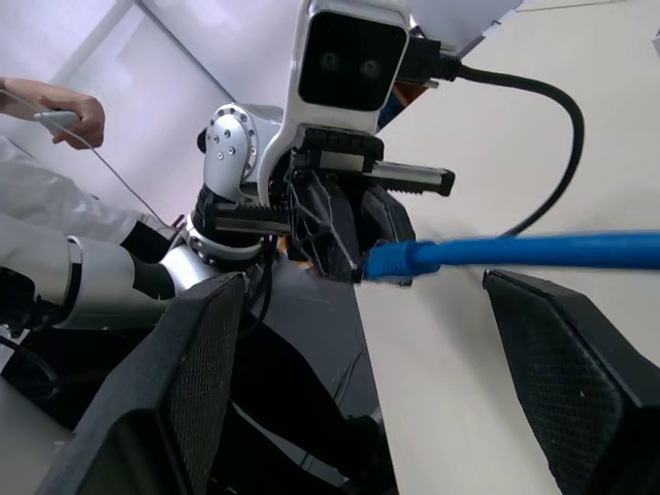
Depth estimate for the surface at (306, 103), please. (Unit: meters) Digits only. 0.171
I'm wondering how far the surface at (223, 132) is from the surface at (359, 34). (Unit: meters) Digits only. 0.147
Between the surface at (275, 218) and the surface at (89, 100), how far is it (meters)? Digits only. 0.791
